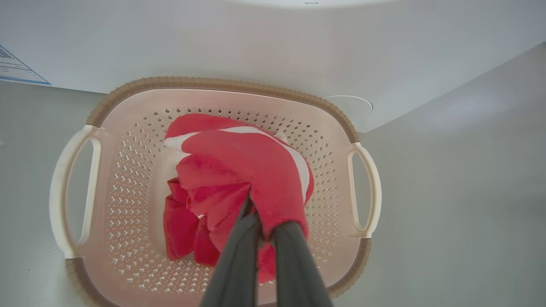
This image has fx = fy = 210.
Prompt: Range to the point at x=254, y=64?
1: 148 mm
2: 700 mm
3: 417 mm
4: 248 mm
Response: 4: 248 mm

Prompt: So is the point at x=59, y=104 further from the camera than 150 mm, would you say?
1: Yes
2: No
Response: 1: Yes

Prompt: If I'm looking through this camera, how far away is the point at x=44, y=201?
1: 287 mm
2: 202 mm
Response: 1: 287 mm

Prompt: I want to know how far the point at x=382, y=84 is from the camera.
1: 284 mm
2: 536 mm
3: 1012 mm
Response: 1: 284 mm

